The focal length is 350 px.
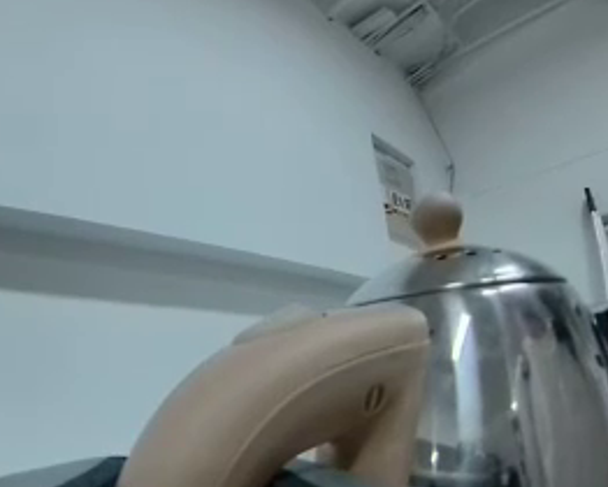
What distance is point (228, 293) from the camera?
1.081 m

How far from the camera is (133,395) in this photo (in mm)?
772

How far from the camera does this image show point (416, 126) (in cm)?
230.2

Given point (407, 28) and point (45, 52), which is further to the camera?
point (407, 28)

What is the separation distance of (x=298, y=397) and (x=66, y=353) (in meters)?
0.838

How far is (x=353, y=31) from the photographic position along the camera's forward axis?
6.938 feet

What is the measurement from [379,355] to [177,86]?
1.068 m

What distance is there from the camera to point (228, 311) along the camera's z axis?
106.3cm

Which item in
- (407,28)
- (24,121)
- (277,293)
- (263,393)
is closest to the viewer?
(263,393)

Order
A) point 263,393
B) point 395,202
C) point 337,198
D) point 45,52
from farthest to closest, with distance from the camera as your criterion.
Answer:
point 395,202 > point 337,198 > point 45,52 > point 263,393

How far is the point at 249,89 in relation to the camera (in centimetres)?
120.0

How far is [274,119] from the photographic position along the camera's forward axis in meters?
1.248

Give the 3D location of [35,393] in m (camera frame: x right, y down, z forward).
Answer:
(-0.601, 0.344, 0.594)

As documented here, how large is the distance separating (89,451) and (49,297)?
40.6cm

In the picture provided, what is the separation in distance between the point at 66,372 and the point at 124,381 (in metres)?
0.157

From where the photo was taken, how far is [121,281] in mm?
833

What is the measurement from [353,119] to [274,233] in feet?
2.930

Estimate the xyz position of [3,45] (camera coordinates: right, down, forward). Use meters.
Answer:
(-0.680, -0.532, 0.604)

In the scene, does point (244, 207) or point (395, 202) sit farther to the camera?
point (395, 202)

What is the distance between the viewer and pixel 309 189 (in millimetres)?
1269

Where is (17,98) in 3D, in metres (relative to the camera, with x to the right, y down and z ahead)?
(-0.619, -0.366, 0.604)

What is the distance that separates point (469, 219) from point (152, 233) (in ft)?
6.779

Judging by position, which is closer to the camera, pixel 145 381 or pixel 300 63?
pixel 145 381
